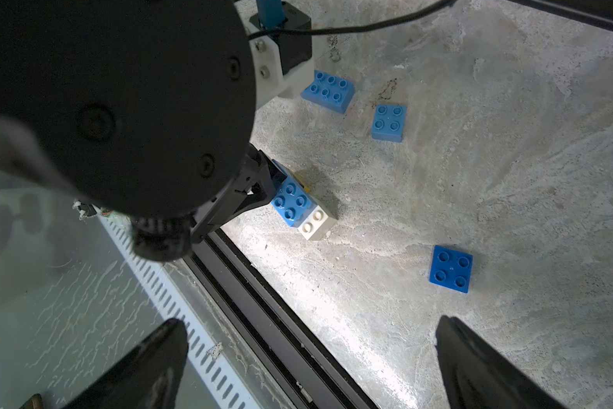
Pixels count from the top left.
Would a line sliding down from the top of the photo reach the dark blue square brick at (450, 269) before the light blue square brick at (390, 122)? No.
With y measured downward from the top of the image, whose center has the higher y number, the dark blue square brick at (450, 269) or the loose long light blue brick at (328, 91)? The dark blue square brick.
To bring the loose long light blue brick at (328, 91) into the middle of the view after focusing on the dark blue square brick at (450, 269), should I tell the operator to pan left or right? Left.
